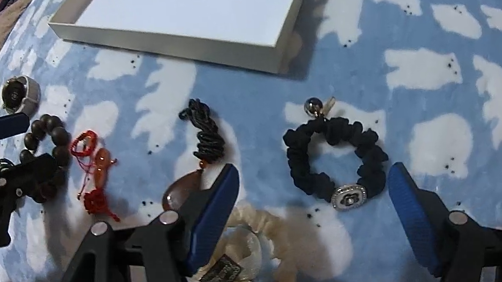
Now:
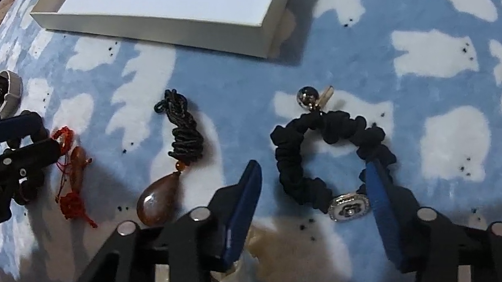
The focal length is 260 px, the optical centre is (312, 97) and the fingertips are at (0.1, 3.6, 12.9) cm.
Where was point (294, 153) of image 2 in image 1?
[303, 153]
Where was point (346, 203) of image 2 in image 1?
[346, 192]
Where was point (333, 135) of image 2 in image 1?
[335, 137]
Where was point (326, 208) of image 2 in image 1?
[329, 197]
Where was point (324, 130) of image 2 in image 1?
[327, 133]
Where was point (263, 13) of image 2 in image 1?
[276, 35]
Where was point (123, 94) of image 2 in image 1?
[147, 102]
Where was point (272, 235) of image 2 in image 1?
[284, 221]
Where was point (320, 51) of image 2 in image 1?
[324, 67]
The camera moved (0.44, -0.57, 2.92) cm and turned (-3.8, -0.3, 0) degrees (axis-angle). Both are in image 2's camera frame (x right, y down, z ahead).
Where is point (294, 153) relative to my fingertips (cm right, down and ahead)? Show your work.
Same point in image 1: (303, 153)
Lens distortion: small
With the camera's turn undone = (303, 153) rotated by (3.8, 0.3, 0) degrees = (304, 135)
Shift in y = 135 - 153 = -18 px
Pixels from centre = 135 - 97 = 38 px
Depth = (focal length × move down - pixels from centre × move ahead) / shift = (260 × (-0.57) - 38 × 2.92) / (-18) = (-148.2 - 110.96) / (-18) = -259.16 / (-18) = 14.4 cm
Right of the camera = (x - centre x) × depth / focal length = (294 - 312) × 14.4 / 260 = -1.0 cm
Down from the camera = (y - centre y) × depth / focal length = (153 - 97) × 14.4 / 260 = 3.1 cm
From the fingertips = (right, down, depth) - fingertips = (-1.0, 3.1, 14.4) - (0.1, 3.6, 12.9) = (-1.1, -0.5, 1.5) cm
Would the fingertips close on that exact spot? no
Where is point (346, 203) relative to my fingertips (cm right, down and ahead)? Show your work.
Same point in image 1: (346, 192)
Lens distortion: small
With the camera's turn undone = (346, 192) rotated by (3.8, 0.3, 0) degrees = (347, 173)
Shift in y = 173 - 203 = -30 px
Pixels from centre = 173 - 97 = 76 px
Depth = (focal length × move down - pixels from centre × move ahead) / shift = (260 × (-0.57) - 76 × 2.92) / (-30) = (-148.2 - 221.92) / (-30) = -370.12 / (-30) = 12.3 cm
Right of the camera ≈ 1.7 cm
Down from the camera ≈ 5.4 cm
From the fingertips = (right, down, depth) - fingertips = (1.7, 5.4, 12.3) - (0.1, 3.6, 12.9) = (1.6, 1.8, -0.6) cm
Would the fingertips close on that exact spot? maybe
